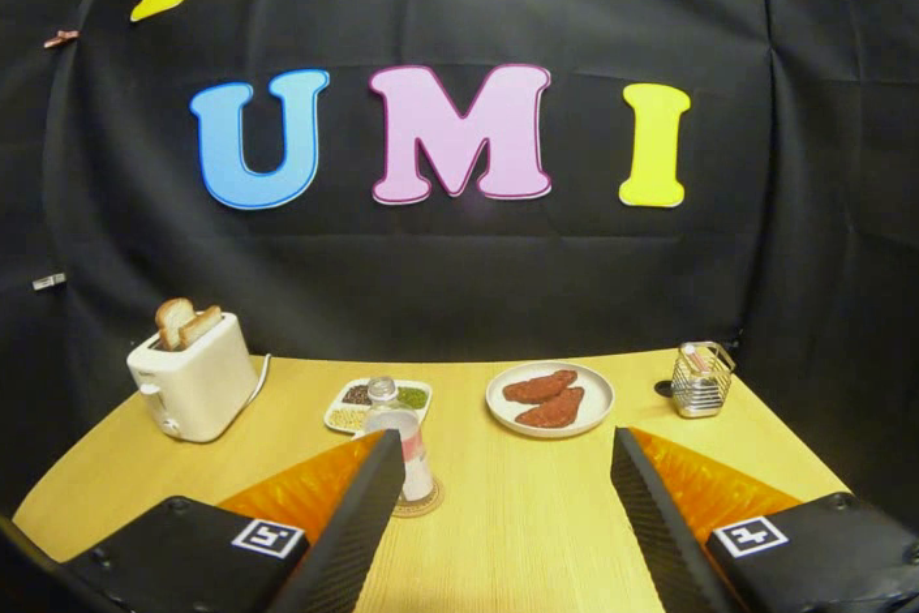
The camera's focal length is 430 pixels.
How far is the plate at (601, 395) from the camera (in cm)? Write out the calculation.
True size: about 18.9 cm
Edge pixels: (486, 399), (613, 399)
Apparent size = 613 - 486 = 127 px
Depth = focal length * true size / apparent size = 430 * 18.9 / 127 = 64.0 cm
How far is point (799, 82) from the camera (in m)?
0.72
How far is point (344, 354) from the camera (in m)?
0.84
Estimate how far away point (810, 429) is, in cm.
70.2
